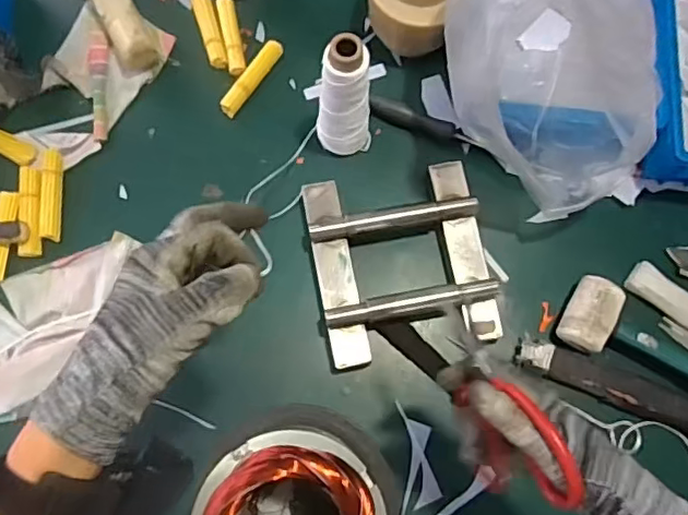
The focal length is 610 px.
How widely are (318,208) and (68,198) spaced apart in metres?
0.276

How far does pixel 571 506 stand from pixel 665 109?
1.377 feet

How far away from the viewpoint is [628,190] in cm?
67.1

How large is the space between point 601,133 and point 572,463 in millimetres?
362

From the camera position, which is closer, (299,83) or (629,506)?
(629,506)

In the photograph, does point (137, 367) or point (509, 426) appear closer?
point (137, 367)

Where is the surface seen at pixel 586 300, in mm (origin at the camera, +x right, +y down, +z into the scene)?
(244, 43, 615)

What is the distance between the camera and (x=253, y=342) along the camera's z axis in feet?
2.097

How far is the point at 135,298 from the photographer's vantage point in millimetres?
312

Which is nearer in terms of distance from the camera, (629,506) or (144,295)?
(144,295)

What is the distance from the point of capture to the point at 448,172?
25.96 inches

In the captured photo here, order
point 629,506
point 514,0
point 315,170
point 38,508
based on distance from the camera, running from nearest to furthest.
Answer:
point 38,508, point 629,506, point 514,0, point 315,170

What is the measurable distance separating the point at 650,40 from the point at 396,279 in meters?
0.338

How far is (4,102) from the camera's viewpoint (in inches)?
26.25

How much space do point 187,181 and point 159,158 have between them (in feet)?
0.133

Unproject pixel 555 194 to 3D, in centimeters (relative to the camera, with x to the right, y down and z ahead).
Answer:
(21.9, -6.5, 63.5)

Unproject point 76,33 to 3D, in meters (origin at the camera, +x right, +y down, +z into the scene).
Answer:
(-0.309, -0.259, 0.709)

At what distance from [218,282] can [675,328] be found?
1.738 feet

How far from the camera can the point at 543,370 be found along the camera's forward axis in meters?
0.614

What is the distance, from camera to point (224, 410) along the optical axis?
2.026ft

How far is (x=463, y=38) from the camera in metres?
0.551

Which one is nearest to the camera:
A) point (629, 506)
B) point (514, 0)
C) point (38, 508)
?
point (38, 508)

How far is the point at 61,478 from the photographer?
29.8 cm
